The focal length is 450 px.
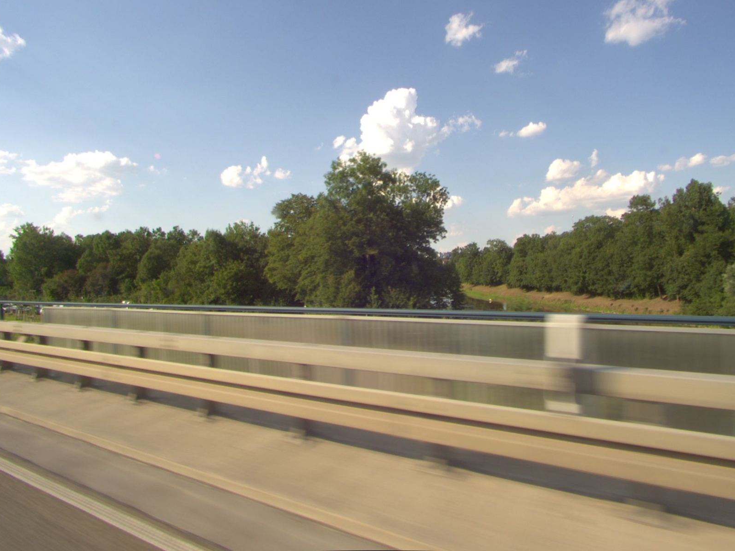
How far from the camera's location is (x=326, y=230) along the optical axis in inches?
1833

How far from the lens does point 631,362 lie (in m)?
3.42

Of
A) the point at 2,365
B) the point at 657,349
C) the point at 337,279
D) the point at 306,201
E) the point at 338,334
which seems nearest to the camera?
the point at 657,349

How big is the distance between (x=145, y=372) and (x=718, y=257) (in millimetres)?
94421

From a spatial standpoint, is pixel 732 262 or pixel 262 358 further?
pixel 732 262

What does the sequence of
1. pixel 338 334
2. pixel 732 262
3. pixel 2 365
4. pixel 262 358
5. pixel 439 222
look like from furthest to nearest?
1. pixel 732 262
2. pixel 439 222
3. pixel 2 365
4. pixel 338 334
5. pixel 262 358

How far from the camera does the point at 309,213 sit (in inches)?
2327

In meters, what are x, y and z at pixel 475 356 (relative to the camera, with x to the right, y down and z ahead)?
(0.98, 0.71, 4.09)

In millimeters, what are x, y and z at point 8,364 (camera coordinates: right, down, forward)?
(-6041, 1441, 7681)

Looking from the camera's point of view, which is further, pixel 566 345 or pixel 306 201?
pixel 306 201

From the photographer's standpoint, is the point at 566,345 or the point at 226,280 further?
the point at 226,280

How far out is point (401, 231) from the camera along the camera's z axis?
5604 centimetres

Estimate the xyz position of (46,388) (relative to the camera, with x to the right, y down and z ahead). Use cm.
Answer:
(-448, 152, 635)

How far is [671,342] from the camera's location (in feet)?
10.8

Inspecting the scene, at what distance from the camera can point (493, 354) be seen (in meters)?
3.94

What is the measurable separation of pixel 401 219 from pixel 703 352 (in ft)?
160

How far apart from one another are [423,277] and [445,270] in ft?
40.2

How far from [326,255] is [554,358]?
43074mm

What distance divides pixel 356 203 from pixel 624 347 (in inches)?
1771

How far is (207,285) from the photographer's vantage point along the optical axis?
243ft

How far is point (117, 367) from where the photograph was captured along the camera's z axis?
5.35 m

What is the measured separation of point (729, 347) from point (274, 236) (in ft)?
198

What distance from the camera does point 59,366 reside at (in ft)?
19.8
